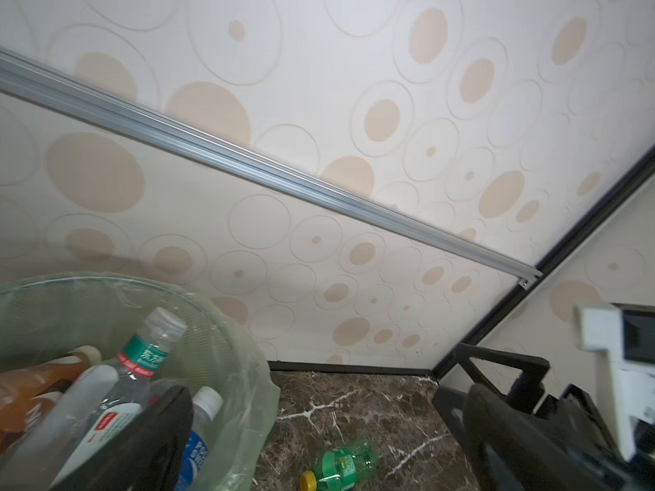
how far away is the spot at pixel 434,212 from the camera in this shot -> approx. 559 millimetres
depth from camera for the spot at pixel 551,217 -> approx. 673 millimetres
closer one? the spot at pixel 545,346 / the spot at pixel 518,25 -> the spot at pixel 518,25
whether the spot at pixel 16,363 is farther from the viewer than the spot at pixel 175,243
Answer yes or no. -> no
